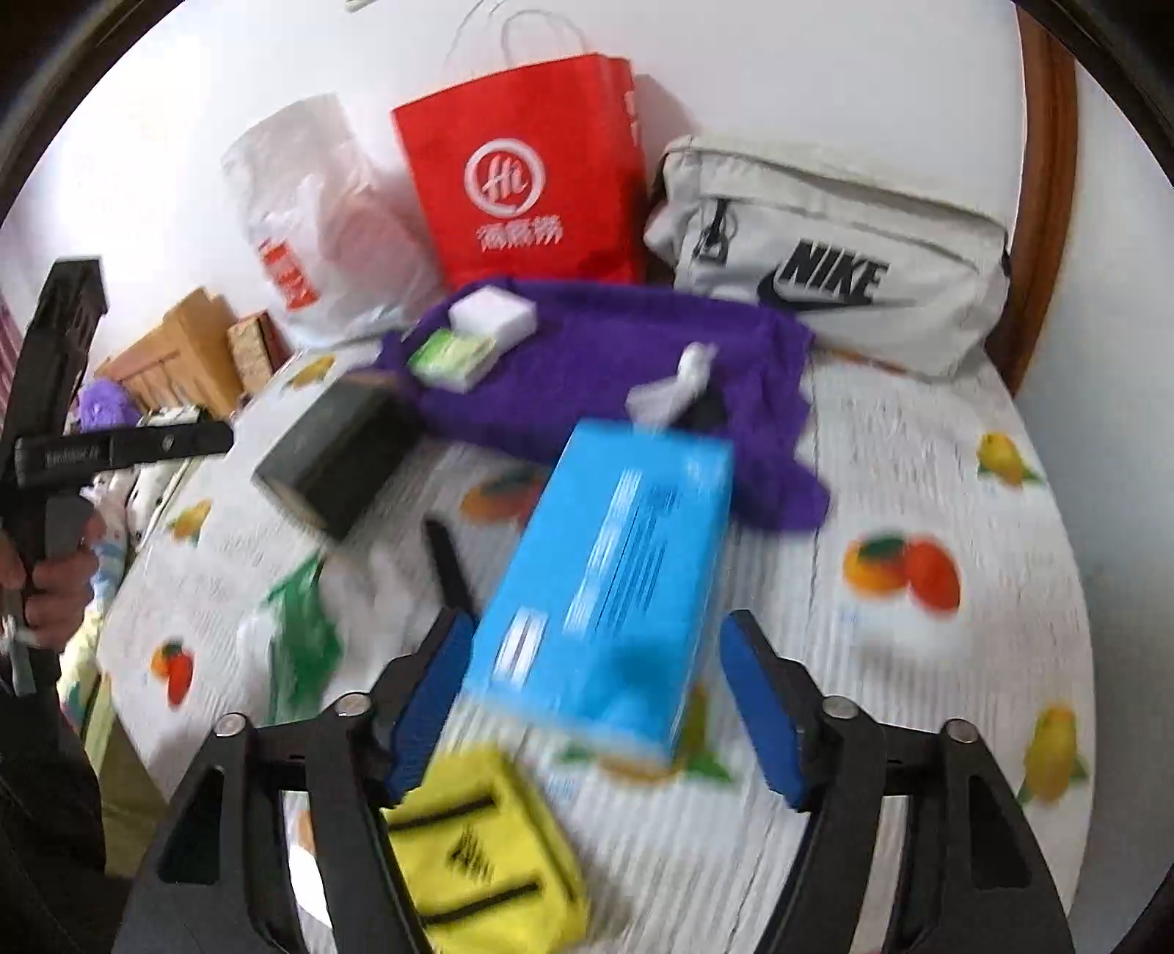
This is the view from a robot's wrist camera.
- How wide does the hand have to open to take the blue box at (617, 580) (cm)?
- Approx. 8.7 centimeters
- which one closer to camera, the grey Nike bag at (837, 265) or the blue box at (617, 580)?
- The blue box
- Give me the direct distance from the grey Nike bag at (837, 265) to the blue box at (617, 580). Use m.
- Approx. 0.318 meters
